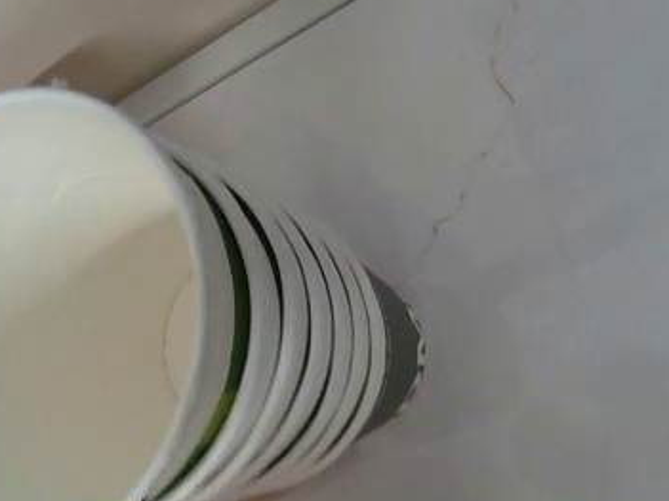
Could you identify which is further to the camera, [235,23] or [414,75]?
[235,23]

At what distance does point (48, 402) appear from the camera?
0.181 m

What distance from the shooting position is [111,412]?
0.196 m

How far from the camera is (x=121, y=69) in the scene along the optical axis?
389 millimetres

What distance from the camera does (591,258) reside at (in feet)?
0.987

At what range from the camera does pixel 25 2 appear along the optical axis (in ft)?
1.077

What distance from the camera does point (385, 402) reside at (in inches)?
9.56

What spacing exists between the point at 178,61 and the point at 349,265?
0.233 metres

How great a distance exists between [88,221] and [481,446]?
0.624 ft

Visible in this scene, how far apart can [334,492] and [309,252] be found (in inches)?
6.98

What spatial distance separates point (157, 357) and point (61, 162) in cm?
7.6

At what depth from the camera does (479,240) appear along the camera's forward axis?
12.53 inches

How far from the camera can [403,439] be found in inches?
12.42

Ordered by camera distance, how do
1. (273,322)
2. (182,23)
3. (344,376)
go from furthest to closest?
(182,23) → (344,376) → (273,322)

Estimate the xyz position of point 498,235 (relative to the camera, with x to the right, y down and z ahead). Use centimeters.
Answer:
(6.9, -0.6, 31.6)

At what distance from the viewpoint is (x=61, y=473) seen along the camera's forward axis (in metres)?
0.172

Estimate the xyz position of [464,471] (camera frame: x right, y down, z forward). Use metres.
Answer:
(0.053, 0.091, 0.305)

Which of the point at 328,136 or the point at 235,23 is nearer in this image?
the point at 328,136

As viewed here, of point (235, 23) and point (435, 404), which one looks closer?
point (435, 404)

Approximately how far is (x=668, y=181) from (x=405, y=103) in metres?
0.116

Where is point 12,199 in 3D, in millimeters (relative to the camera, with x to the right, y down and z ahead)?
(-72, -11, 167)

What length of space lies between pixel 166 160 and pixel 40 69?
0.273 metres

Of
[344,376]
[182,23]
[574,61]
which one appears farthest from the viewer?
[182,23]
